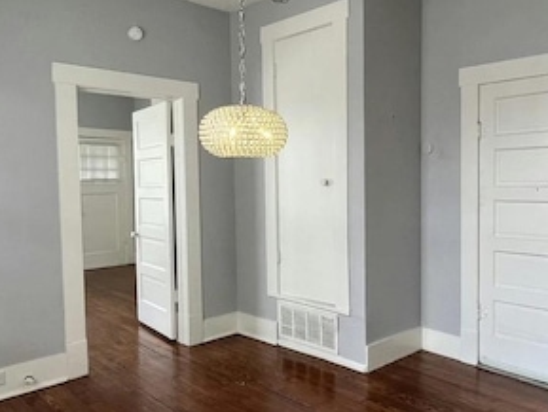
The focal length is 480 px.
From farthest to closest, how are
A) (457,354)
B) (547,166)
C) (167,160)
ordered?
1. (167,160)
2. (457,354)
3. (547,166)

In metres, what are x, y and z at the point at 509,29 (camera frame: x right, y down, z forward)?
(1.64, -1.21, 3.15)

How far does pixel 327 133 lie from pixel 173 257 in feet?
5.65

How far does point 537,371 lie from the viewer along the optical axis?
311 centimetres

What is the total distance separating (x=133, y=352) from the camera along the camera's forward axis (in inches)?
160

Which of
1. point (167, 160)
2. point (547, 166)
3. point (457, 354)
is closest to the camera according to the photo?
point (547, 166)

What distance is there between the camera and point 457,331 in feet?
11.6

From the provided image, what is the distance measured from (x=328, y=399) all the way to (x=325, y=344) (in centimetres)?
68

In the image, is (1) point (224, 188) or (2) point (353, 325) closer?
(2) point (353, 325)

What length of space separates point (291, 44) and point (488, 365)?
285 centimetres

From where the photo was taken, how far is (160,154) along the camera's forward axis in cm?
431

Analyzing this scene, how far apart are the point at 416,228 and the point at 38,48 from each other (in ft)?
9.73

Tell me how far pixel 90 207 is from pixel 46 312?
4921 mm

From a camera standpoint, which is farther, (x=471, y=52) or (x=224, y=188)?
(x=224, y=188)

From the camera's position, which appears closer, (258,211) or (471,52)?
(471,52)

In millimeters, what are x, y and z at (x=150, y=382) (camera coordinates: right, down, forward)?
(-813, 1214, 3418)

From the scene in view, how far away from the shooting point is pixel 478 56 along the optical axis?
3.32 meters

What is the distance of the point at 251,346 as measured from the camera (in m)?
4.10

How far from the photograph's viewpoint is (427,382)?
3184 millimetres

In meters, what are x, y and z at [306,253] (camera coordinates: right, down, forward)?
(0.29, 0.38, 3.79)

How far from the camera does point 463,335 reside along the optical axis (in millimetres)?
3487

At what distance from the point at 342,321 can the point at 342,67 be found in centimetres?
186

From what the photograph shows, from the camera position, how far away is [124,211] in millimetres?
8491
